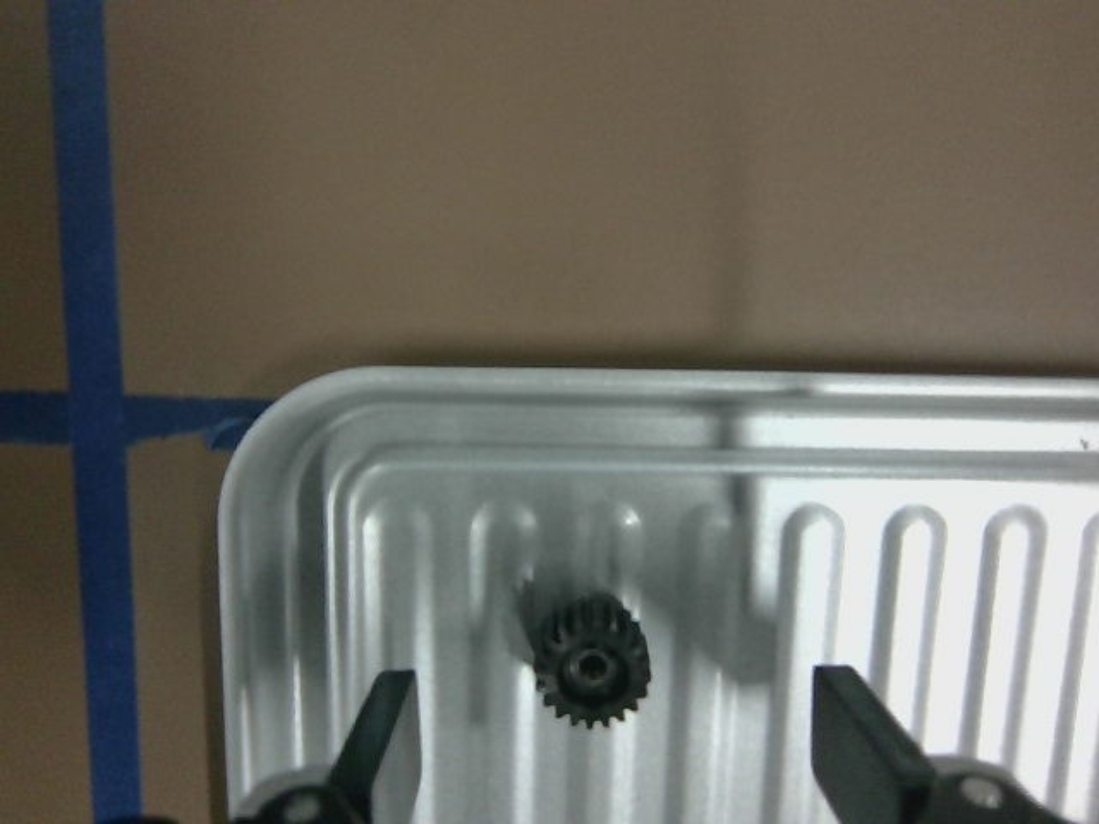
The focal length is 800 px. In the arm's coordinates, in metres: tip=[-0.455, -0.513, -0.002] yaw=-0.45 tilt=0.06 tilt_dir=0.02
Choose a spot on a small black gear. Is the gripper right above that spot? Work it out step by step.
Small black gear: pixel (593, 670)
Going straight down, the gripper lands at: (612, 701)
Gap right in the picture ≈ -0.004 m
Gap up in the picture ≈ 0.011 m
Picture right, in the arm's axes = (cos(yaw), sin(yaw)) = (cos(-0.45), sin(-0.45)) = (0.900, -0.435)
Picture up, in the arm's axes = (-sin(yaw), cos(yaw)) = (0.435, 0.900)
Move = gap right × picture right + gap up × picture up = -0.004 × (0.900, -0.435) + 0.011 × (0.435, 0.900) = (0.001, 0.012) m
New position = tip + move = (-0.455, -0.513) + (0.001, 0.012) = (-0.454, -0.501) m
Length of the move = √(0.001² + 0.012²) = 0.012 m
Lined up (within 0.02 m)? 0.012 < 0.02, so yes
